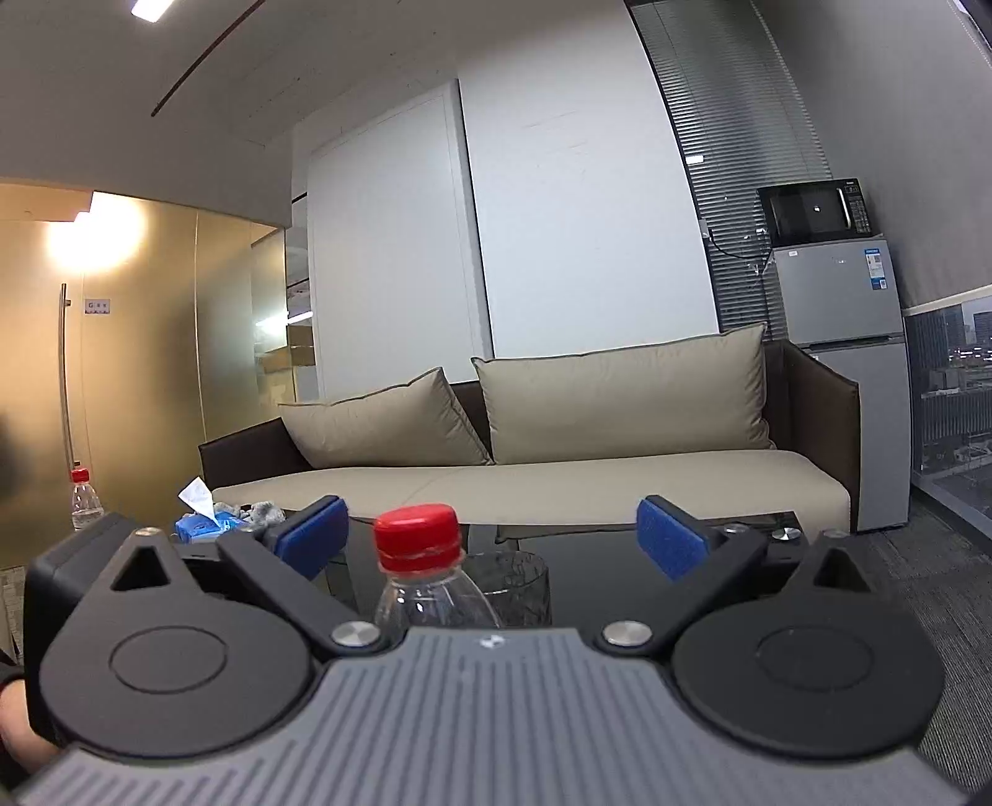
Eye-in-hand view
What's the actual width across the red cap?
1.0 inches.
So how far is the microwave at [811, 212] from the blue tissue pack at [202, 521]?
80.1 inches.
